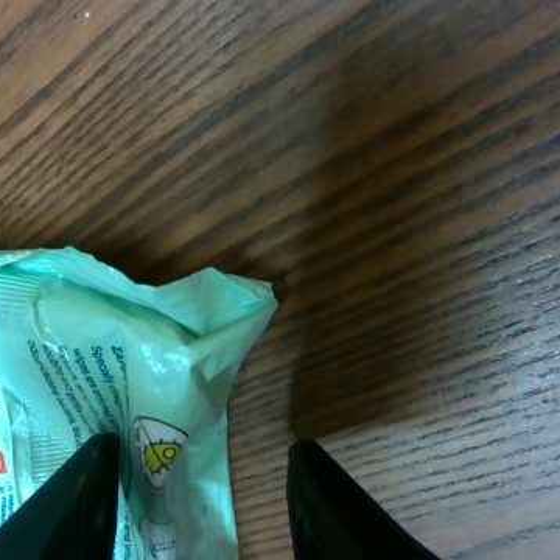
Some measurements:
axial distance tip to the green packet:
7mm
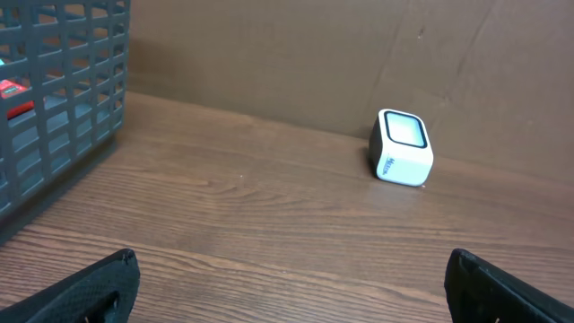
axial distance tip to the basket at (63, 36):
196mm
